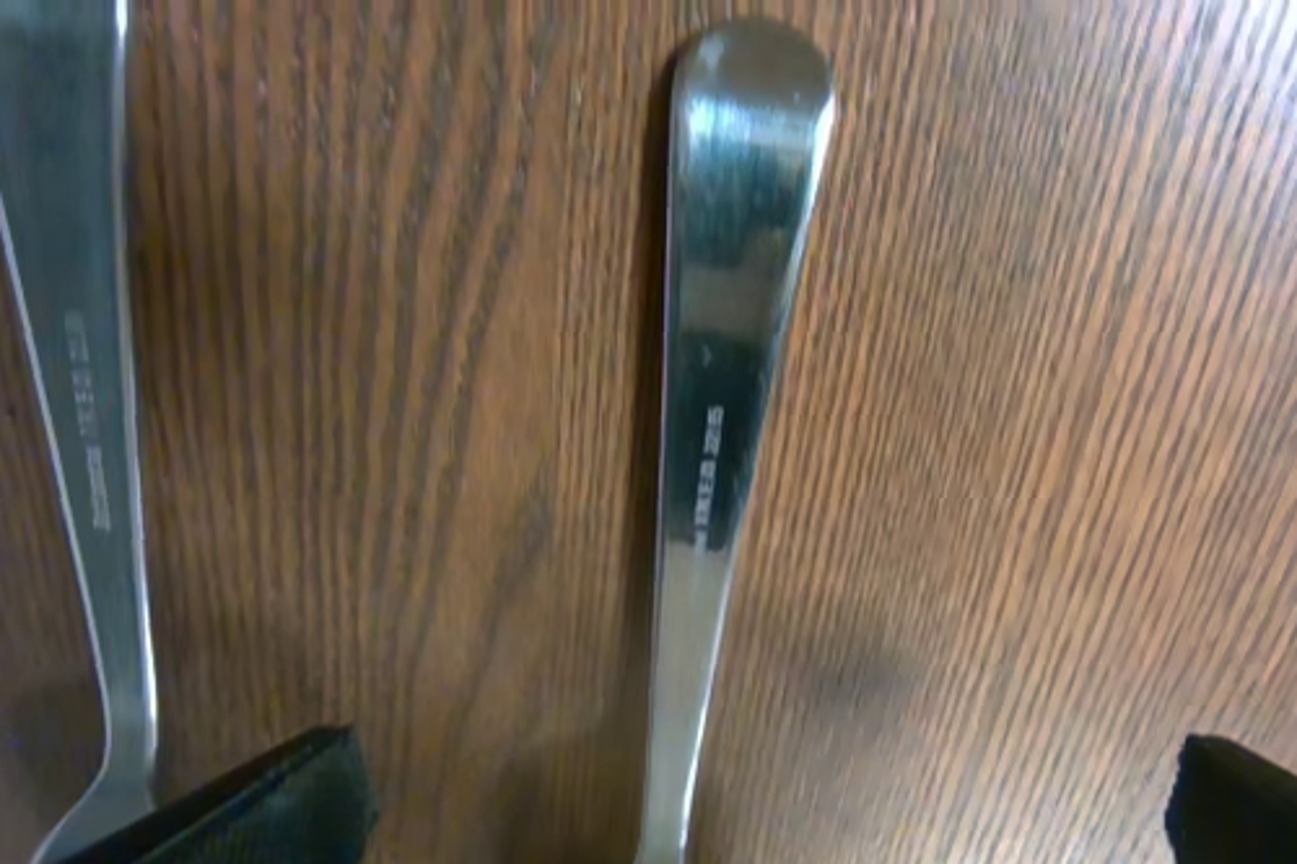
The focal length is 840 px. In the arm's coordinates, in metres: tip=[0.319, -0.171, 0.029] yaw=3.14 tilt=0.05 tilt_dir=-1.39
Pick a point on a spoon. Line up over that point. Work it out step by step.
Spoon: pixel (750, 86)
Where the gripper would land: (765, 594)
Error right in the picture ≈ -0.002 m
Error up in the picture ≈ 0.072 m
Picture right, in the arm's axes = (cos(yaw), sin(yaw)) = (cos(3.14), sin(3.14)) = (-1.000, 0.002)
Picture up, in the arm's axes = (-sin(yaw), cos(yaw)) = (-0.002, -1.000)
Move = error right × picture right + error up × picture up = -0.002 × (-1.000, 0.002) + 0.072 × (-0.002, -1.000) = (0.002, -0.072) m
Target = tip + move = (0.319, -0.171) + (0.002, -0.072) = (0.321, -0.243) m
Distance to move = √(0.002² + (-0.072)²) = 0.072 m
Already lined up (within 0.02 m)? 0.072 ≥ 0.02, so no
